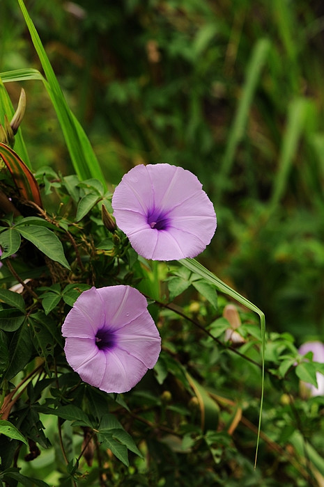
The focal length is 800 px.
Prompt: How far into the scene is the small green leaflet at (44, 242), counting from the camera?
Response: 50.4 cm

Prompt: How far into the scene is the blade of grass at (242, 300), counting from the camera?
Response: 50.2 cm

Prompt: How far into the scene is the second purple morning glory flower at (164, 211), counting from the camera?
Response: 52.0 cm

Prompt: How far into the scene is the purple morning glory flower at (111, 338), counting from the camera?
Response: 50.0 cm

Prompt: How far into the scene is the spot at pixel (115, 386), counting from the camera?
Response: 48.3 cm

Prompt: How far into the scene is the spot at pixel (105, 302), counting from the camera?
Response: 48.7 cm

